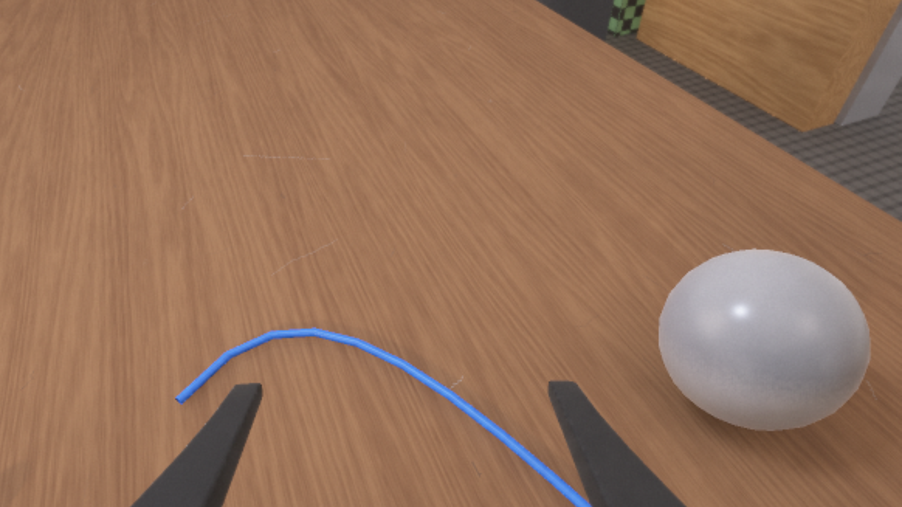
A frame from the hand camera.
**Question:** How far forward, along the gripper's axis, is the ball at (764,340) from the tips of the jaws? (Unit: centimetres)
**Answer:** 4.4

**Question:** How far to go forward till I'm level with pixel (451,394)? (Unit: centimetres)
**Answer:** 8.1

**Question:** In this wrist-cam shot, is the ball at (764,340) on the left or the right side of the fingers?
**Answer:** right

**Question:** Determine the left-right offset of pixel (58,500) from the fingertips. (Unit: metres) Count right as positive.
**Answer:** -0.131

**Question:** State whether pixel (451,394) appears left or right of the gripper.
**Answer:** right

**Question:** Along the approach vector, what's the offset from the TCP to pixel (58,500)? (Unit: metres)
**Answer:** 0.047

